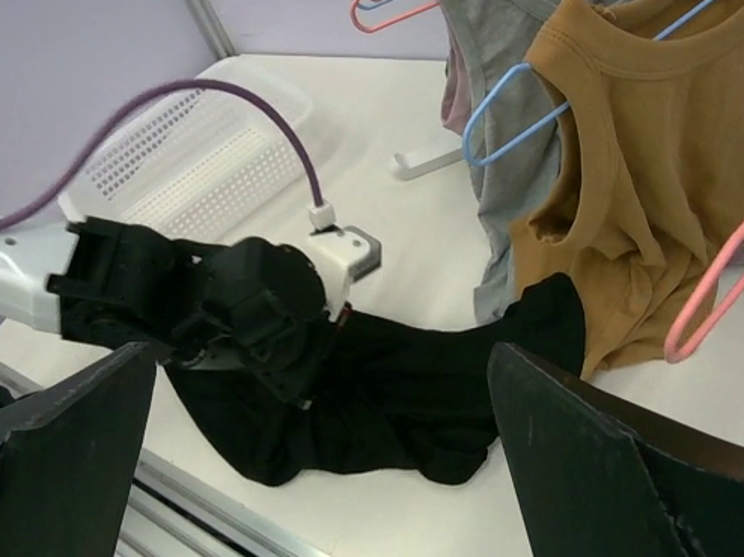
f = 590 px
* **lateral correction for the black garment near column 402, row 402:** right
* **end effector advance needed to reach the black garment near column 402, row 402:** 0.18 m
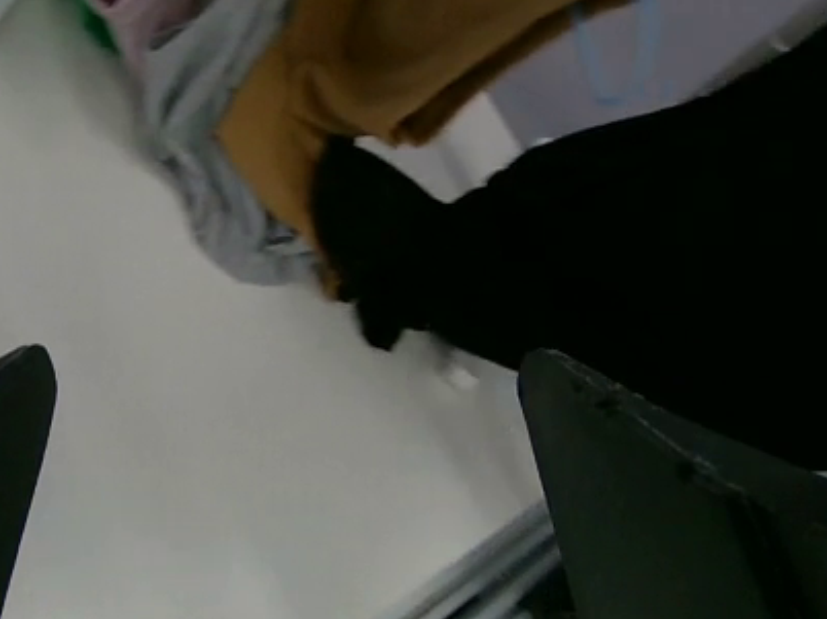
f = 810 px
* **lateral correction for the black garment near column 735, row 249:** right
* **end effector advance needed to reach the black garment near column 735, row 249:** 0.20 m
